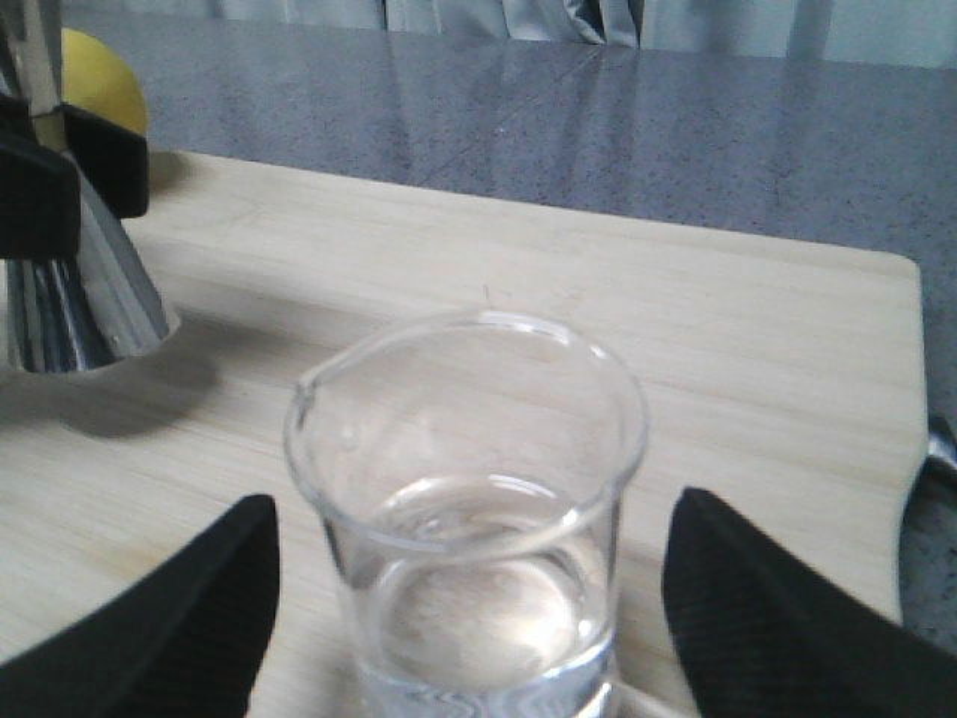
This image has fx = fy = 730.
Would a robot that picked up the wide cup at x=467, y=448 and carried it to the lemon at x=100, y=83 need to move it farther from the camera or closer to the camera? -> farther
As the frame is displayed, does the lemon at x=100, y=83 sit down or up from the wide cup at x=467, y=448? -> up
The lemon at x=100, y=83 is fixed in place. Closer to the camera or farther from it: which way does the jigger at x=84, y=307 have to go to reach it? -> farther
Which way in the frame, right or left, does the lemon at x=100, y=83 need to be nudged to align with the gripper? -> right
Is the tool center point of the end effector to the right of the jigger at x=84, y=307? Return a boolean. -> true
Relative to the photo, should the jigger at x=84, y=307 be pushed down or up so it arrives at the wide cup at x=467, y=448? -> down
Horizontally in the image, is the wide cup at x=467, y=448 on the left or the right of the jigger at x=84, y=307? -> right
